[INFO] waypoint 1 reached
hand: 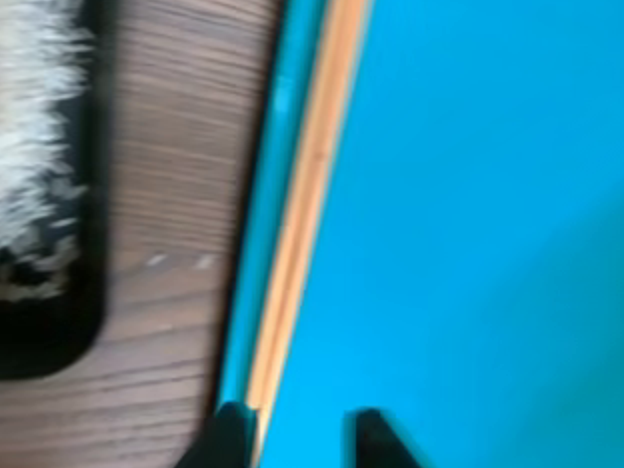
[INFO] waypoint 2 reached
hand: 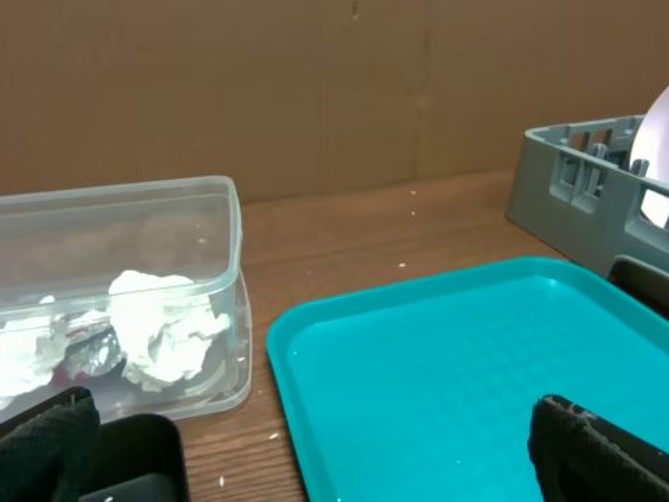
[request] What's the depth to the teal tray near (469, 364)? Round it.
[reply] 13 inches
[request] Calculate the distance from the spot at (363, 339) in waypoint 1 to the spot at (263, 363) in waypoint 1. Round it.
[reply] 2 inches
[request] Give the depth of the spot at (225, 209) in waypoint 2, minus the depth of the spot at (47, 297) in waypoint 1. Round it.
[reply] 7 inches
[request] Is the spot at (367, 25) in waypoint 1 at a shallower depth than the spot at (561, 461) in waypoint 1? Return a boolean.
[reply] true
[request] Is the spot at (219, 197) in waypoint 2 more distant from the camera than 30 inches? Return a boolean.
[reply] false
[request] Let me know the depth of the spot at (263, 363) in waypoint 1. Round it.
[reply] 11 inches
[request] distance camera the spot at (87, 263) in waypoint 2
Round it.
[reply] 16 inches
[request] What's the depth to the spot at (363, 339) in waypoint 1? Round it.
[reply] 11 inches
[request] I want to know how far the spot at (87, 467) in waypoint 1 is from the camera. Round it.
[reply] 10 inches
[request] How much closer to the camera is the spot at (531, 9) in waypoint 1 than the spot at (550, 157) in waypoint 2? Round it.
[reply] 8 inches
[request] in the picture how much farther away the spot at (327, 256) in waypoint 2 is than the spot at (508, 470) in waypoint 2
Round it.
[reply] 9 inches
